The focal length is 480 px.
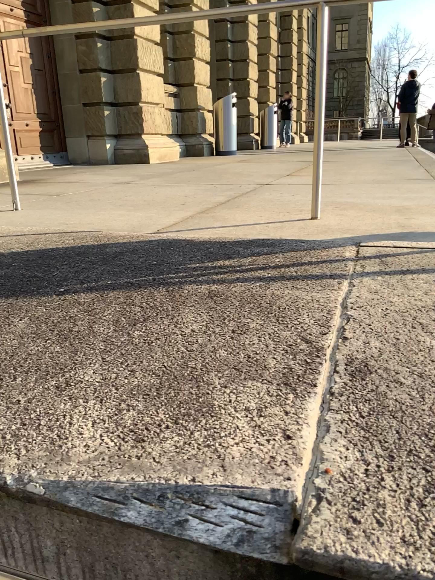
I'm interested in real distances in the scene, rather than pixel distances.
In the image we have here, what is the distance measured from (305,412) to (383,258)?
915 millimetres

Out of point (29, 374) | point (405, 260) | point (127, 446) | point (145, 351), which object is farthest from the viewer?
point (405, 260)

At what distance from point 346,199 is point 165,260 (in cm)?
185

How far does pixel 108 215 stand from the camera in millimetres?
2646

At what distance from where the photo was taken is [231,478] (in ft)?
1.86

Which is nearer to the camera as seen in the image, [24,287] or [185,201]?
[24,287]

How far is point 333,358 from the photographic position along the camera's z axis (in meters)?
0.83

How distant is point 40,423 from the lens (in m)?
0.68

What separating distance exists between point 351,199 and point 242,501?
8.86 ft

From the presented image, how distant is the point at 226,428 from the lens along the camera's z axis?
2.15ft

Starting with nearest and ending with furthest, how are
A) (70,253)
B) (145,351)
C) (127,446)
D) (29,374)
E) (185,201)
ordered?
(127,446) → (29,374) → (145,351) → (70,253) → (185,201)

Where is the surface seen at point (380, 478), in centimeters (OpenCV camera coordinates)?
(19, 22, 55)

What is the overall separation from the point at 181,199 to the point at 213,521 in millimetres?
3030

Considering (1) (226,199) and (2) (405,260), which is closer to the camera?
(2) (405,260)

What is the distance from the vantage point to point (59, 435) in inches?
25.8

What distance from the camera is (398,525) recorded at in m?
0.49

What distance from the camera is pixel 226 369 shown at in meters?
0.81

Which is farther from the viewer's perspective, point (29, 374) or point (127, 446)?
point (29, 374)

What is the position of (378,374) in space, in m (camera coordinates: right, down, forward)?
(0.26, 0.14, 0.77)

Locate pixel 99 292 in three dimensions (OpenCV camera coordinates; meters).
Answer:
(-0.29, 0.02, 1.20)

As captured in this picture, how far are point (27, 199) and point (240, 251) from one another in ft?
7.81

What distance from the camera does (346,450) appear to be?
60cm

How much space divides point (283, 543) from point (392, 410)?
27 centimetres
